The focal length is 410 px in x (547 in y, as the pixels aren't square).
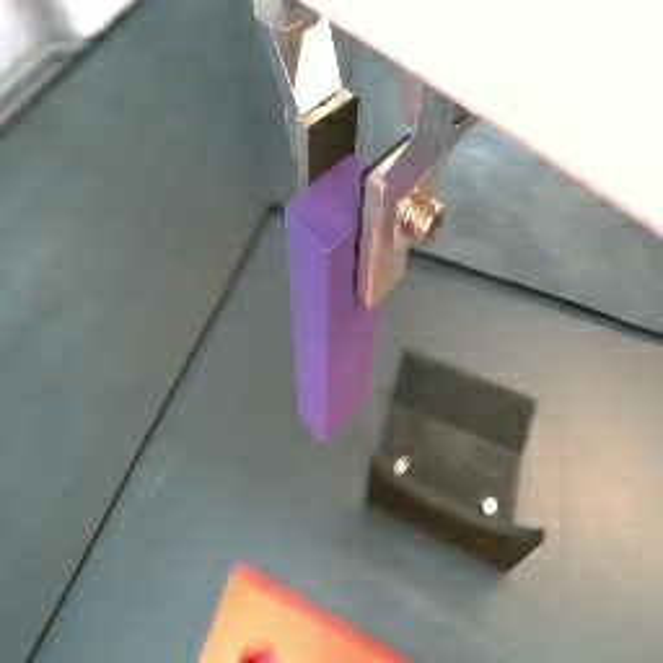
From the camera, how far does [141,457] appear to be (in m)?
0.382

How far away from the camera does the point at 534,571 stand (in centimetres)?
32.1

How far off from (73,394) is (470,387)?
1.134 ft

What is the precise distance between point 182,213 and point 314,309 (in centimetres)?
32.6

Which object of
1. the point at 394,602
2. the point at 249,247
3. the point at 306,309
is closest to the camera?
the point at 306,309

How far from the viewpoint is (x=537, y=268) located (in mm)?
430

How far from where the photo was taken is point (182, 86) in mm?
442

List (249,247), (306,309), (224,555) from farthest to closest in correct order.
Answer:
(249,247)
(224,555)
(306,309)

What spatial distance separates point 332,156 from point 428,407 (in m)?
0.268

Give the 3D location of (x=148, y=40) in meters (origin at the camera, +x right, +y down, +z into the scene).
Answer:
(-0.183, -0.232, 0.421)

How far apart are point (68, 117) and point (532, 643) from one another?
507 millimetres

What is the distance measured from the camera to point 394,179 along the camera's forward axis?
114mm

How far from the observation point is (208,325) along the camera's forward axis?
1.464 feet

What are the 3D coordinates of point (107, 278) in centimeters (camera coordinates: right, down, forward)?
(-20.0, -3.9, 37.3)

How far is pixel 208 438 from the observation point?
1.270 ft

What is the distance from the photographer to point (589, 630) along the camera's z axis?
0.301 metres

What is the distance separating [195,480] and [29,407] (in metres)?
0.140

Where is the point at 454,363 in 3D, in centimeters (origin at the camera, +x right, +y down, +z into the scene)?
(13.1, 2.2, 40.8)

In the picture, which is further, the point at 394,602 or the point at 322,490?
the point at 322,490

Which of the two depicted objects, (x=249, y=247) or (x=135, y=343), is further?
(x=249, y=247)

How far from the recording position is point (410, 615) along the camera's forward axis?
0.312 m

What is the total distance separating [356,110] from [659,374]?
1.345ft

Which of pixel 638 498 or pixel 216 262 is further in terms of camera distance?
pixel 216 262
